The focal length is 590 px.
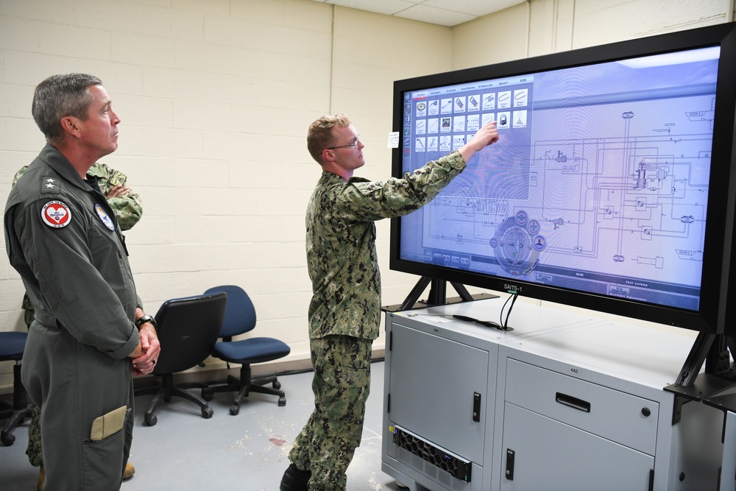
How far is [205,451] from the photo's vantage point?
328 cm

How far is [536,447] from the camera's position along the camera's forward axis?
2.17 m

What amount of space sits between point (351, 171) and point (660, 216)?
1241 mm

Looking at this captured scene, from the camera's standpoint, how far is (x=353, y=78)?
4871 mm

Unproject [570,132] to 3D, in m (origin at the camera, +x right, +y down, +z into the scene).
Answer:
(0.76, -0.42, 2.22)

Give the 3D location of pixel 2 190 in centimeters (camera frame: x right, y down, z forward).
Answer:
(-232, -35, 376)

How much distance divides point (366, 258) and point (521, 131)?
0.81 metres

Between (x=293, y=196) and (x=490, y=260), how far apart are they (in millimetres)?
2470

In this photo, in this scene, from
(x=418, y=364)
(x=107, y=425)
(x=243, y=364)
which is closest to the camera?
(x=107, y=425)

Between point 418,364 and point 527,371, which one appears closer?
point 527,371

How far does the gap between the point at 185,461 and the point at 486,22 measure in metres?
4.03

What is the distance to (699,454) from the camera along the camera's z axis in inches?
75.7

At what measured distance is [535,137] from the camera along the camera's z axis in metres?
2.33

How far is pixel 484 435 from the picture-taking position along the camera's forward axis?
2.36 meters

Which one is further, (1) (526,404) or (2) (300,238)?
(2) (300,238)

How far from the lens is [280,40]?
14.8 ft

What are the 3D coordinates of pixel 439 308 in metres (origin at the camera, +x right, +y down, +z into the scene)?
(0.35, 0.31, 2.88)

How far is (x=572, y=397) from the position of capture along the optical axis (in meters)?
2.05

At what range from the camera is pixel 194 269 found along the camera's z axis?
4.34 m

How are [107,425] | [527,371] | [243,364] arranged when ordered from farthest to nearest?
[243,364] → [527,371] → [107,425]

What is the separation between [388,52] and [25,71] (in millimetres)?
2729

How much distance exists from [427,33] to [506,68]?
3.06 metres

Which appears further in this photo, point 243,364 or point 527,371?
point 243,364
